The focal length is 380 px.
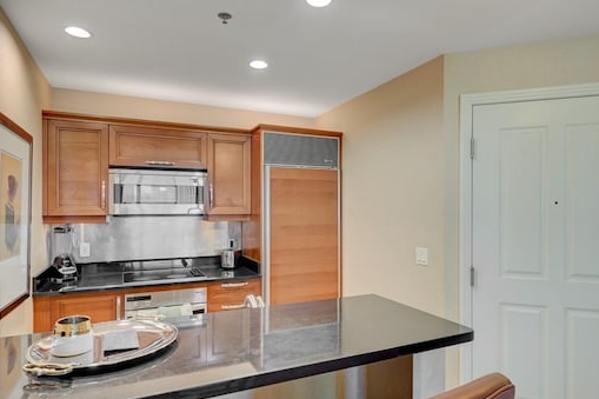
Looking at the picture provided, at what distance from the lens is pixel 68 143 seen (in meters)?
3.15

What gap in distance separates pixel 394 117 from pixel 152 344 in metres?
2.50

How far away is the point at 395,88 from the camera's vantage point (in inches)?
119

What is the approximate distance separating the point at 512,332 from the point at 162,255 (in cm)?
298

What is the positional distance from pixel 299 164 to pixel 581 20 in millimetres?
2273

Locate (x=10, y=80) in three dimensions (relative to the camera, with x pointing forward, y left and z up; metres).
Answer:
(2.15, 1.55, 0.64)

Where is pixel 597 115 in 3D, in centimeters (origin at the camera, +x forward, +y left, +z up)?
(215, -171, 48)

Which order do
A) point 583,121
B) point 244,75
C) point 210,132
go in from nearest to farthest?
point 583,121
point 244,75
point 210,132

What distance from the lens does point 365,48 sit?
2.50 m

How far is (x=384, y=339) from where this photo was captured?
1.13 meters

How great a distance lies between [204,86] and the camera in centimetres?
328

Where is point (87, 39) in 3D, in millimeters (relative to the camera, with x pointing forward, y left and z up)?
(2403, 1273, 961)

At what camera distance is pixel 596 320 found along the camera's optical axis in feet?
6.94

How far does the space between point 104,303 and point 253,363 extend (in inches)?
97.7

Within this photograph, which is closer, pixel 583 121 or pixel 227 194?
pixel 583 121

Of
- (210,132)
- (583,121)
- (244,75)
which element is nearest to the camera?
(583,121)

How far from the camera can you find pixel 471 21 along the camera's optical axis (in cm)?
210

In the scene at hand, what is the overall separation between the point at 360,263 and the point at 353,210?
19.5 inches

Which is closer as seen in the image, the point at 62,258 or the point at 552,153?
the point at 552,153

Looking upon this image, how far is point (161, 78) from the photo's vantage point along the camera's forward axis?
309cm

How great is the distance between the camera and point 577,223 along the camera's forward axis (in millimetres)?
2174

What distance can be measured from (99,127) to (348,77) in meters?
2.08

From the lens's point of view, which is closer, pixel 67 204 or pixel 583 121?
pixel 583 121
